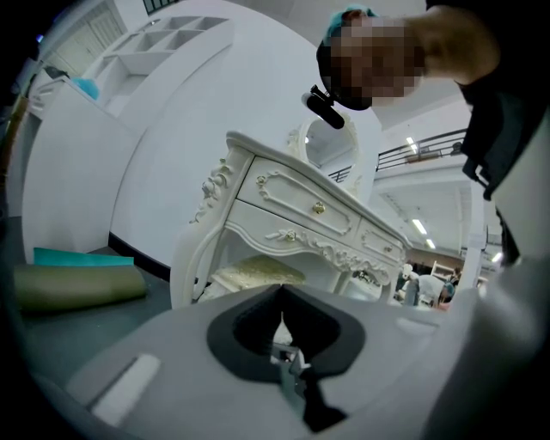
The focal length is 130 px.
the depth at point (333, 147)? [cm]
84.2 centimetres.
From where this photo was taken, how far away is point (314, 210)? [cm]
32.8 centimetres.
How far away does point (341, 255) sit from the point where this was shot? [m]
0.389 metres.
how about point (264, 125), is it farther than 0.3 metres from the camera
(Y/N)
Y.
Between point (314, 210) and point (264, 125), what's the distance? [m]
0.666 metres.
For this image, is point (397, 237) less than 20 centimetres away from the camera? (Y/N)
N.
